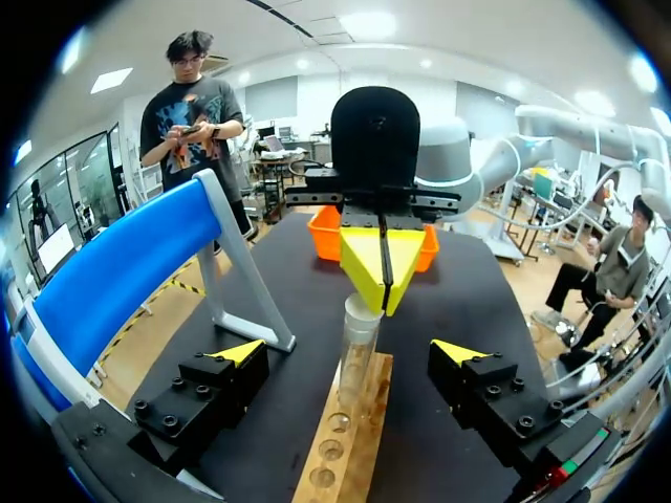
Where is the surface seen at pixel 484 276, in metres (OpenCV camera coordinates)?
(0.356, 0.036, 0.493)

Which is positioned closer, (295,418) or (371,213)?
(371,213)

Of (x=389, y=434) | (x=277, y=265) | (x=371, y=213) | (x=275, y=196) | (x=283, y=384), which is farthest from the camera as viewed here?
(x=275, y=196)

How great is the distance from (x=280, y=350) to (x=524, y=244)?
317.6 cm

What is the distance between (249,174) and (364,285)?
9.748 ft

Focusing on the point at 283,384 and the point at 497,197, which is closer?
the point at 283,384

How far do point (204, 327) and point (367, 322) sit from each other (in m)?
0.370

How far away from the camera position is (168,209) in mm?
151

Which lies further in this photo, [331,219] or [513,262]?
[513,262]

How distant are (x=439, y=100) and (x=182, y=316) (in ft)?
18.652

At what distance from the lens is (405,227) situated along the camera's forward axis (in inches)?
5.07

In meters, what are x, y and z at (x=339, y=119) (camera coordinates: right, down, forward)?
(-0.005, -0.100, 0.133)

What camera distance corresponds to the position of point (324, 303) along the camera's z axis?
0.415 metres

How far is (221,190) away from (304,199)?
0.387ft

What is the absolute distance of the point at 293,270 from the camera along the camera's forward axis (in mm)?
493

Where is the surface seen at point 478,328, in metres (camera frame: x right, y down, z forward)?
(0.252, 0.126, 0.357)

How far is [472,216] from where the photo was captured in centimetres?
288.6

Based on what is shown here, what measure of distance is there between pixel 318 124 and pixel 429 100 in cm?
268.2

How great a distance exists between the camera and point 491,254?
58.3 cm

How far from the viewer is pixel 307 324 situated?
374mm

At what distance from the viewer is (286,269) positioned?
1.626ft

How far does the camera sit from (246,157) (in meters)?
2.487

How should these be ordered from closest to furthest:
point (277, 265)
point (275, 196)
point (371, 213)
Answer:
point (371, 213), point (277, 265), point (275, 196)
